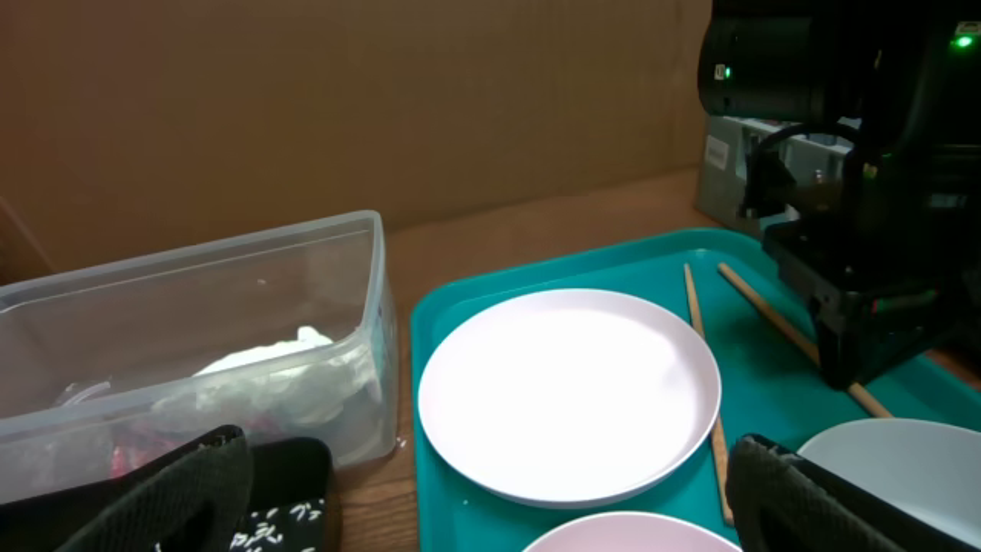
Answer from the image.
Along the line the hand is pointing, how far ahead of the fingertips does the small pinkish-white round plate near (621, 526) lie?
About 6.5 cm.
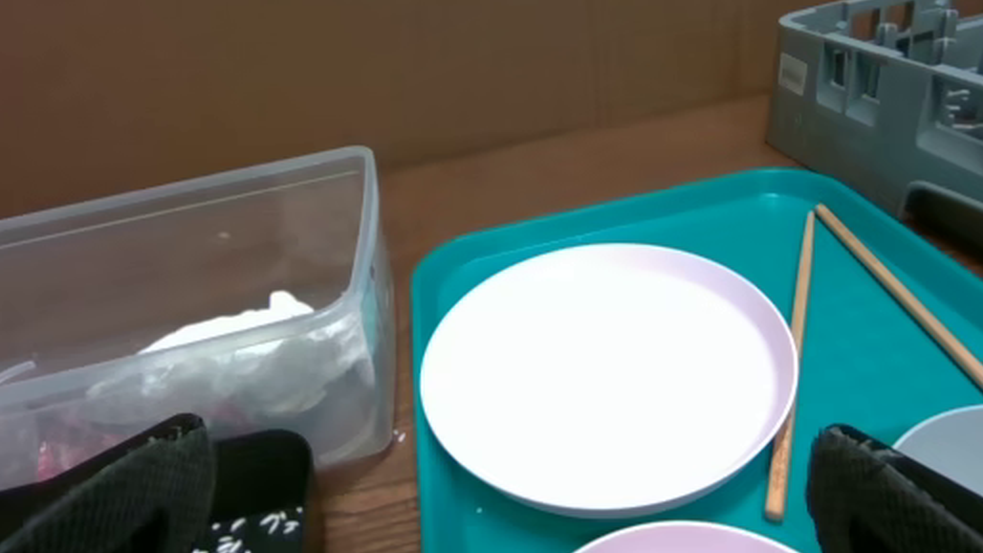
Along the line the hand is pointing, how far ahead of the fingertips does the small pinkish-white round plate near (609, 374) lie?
About 19.0 cm.
